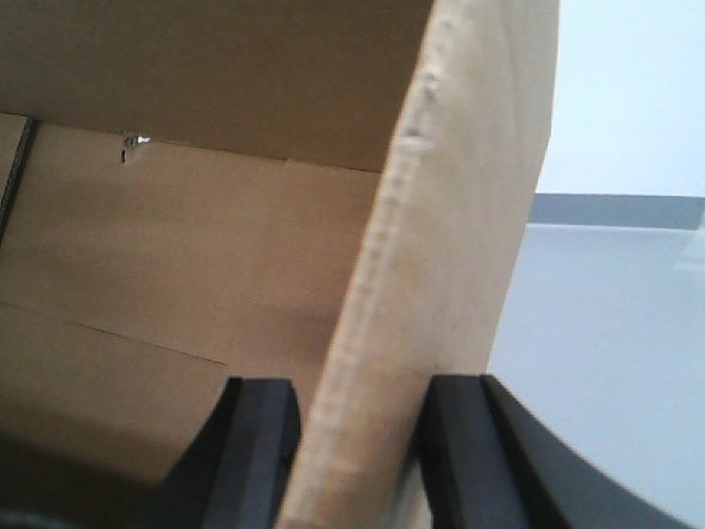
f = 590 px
The spot at x=3, y=190 lies at roughly 39.8 cm from the camera.
From the spot at x=514, y=17 to the spot at x=193, y=65 it is 19.6 cm.
The spot at x=77, y=232 is at a depth of 38.6 cm.
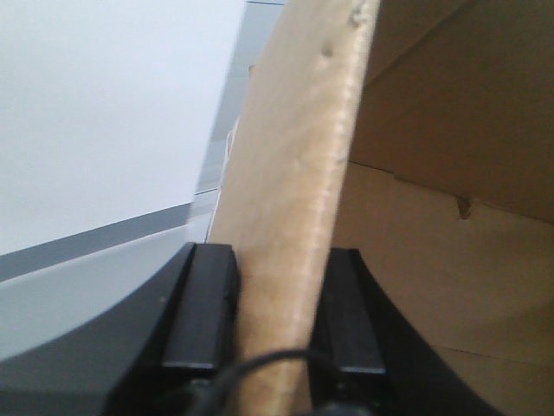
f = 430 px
The spot at x=500, y=70 lies at roughly 21.1 cm from the camera.
From the spot at x=489, y=180 to the spot at x=534, y=22 it is 19.5 cm.
The spot at x=489, y=180 is at a depth of 34.8 cm.
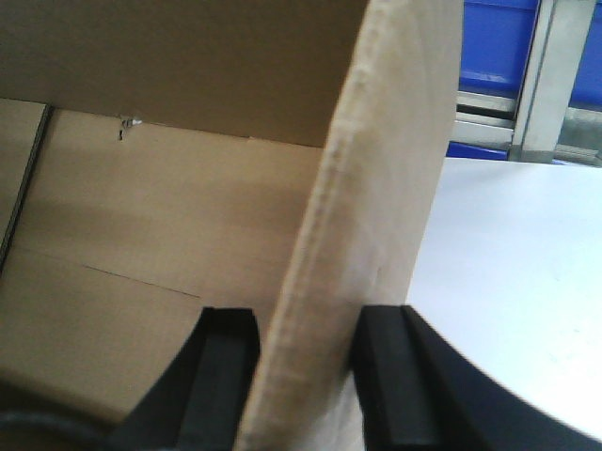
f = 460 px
The metal post at x=550, y=76 lies at roughly 66.3 cm from the camera.
From the spot at x=373, y=396 to the table at x=508, y=264 it is 57.2 cm.
The table at x=508, y=264 is at a depth of 59.7 cm.
